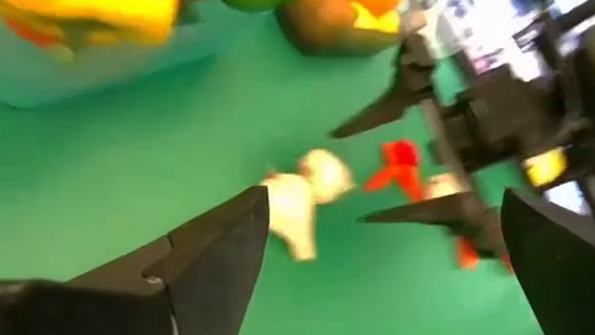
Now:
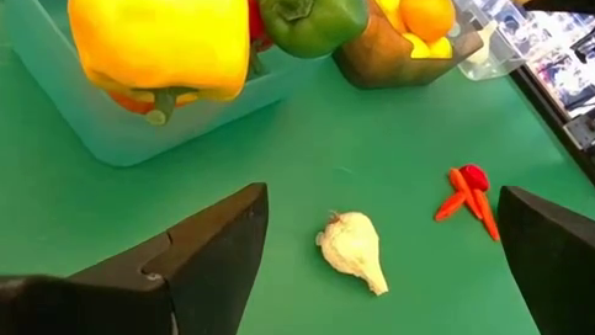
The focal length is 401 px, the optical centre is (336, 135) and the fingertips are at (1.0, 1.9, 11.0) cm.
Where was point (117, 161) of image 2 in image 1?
[15, 101]
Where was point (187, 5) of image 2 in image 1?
out of view
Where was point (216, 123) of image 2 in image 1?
[138, 71]
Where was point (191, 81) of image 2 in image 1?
[106, 16]
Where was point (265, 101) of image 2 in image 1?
[198, 54]
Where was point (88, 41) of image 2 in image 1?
out of view
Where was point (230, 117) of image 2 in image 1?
[156, 67]
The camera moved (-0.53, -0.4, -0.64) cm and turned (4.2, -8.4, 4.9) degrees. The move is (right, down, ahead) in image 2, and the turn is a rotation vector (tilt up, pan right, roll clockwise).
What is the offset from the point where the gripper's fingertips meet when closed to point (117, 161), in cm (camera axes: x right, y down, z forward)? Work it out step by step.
Match in image 1: (15, 101)
Lens distortion: small, but the point shifts too little to triangulate reliably
Depth by eye ≈ 22.8 cm
Right of the camera = (x − centre x) × depth ÷ focal length = (117 − 336) × 22.8 ÷ 401 = -12.5 cm
Down from the camera = (y − centre y) × depth ÷ focal length = (161 − 135) × 22.8 ÷ 401 = 1.5 cm
From the fingertips = (right, down, depth) − fingertips = (-12.5, 1.5, 22.8) − (1.0, 1.9, 11.0) = (-13.5, -0.4, 11.8) cm
Between the fingers? no
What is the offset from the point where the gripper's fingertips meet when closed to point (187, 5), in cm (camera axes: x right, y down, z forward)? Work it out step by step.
Match in image 1: out of view, so can't triangulate
Depth by eye ≈ 15.6 cm
Right of the camera = (x − centre x) × depth ÷ focal length = (187 − 336) × 15.6 ÷ 401 = -5.8 cm
Down from the camera = (y − centre y) × depth ÷ focal length = (5 − 135) × 15.6 ÷ 401 = -5.1 cm
From the fingertips = (right, down, depth) − fingertips = (-5.8, -5.1, 15.6) − (1.0, 1.9, 11.0) = (-6.8, -7.0, 4.6) cm
Between the fingers? no
